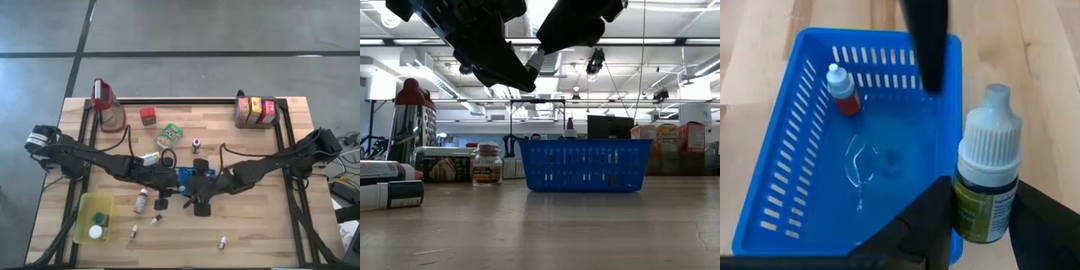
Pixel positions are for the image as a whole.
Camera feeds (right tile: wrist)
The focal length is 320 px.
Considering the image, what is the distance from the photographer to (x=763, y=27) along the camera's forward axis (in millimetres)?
315

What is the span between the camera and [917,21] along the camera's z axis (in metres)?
0.06

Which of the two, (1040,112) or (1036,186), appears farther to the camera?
(1040,112)

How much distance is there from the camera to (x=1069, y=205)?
213 mm

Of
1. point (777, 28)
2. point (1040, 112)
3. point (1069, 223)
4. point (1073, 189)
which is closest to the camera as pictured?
point (1069, 223)

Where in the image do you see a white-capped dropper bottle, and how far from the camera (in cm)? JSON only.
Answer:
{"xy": [984, 180], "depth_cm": 8.0}

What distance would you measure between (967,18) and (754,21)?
202 mm

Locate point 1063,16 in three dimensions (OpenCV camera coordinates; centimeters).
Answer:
(16.6, -12.2, 29.8)

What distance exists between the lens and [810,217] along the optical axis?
0.23m

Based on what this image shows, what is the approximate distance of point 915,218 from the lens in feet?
0.24

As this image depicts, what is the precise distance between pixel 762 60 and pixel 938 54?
268 millimetres

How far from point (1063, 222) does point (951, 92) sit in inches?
5.69

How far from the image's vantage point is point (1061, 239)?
60 millimetres

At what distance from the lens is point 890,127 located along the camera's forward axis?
25.5 cm

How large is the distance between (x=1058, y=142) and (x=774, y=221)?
0.20 m

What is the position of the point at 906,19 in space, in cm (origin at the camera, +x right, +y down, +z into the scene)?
(0.1, -2.3, 6.3)

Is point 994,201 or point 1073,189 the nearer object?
point 994,201

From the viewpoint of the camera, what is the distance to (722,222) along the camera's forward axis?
233 millimetres
